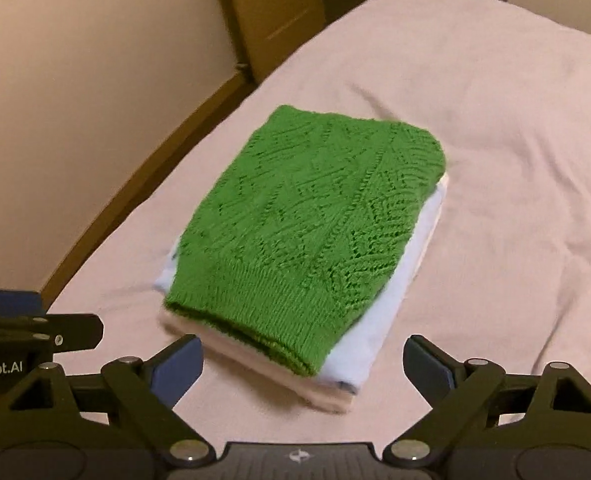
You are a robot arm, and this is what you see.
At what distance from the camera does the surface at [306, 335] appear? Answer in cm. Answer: Somewhere near 27.8 cm.
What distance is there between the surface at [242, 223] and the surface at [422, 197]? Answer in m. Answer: It's about 0.179 m.
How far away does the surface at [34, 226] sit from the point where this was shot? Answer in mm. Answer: It's about 1043 mm away.
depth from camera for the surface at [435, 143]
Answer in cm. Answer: Around 38.0 cm.
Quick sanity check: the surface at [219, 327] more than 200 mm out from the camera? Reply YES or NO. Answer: YES
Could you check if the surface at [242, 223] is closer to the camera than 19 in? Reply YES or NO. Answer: YES
